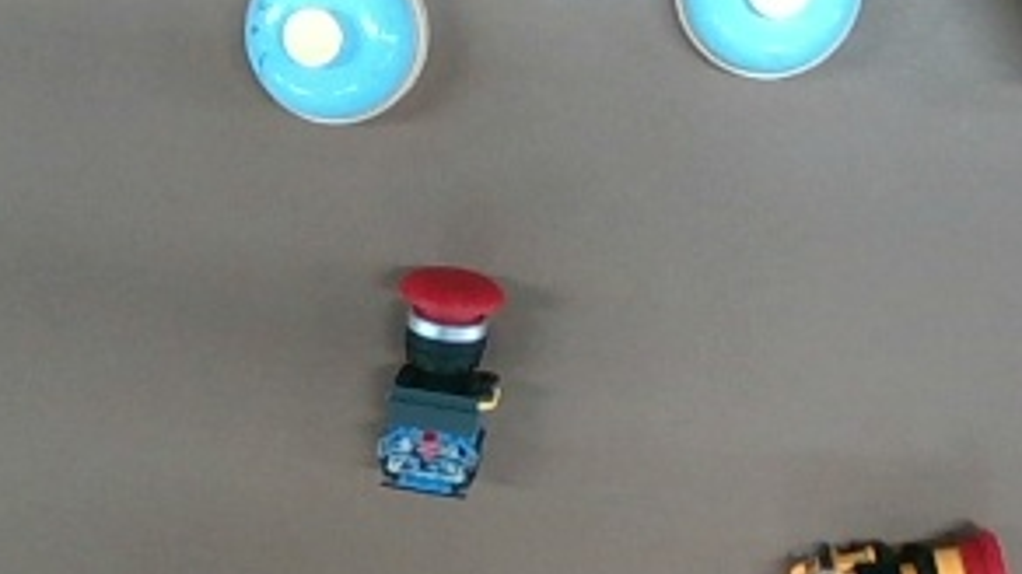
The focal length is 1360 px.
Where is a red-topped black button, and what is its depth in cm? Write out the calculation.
Pixel: (442, 292)
Opposite edges: (404, 295), (505, 295)
Size in the image = 505 − 404 = 101 px
Actual size ≈ 3.6 cm
Distance = focal length × actual size ÷ size in the image = 1360 × 3.6 ÷ 101 = 48.5 cm
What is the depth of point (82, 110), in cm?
50.2
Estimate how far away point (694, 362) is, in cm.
50.5
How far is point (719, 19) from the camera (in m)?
0.449
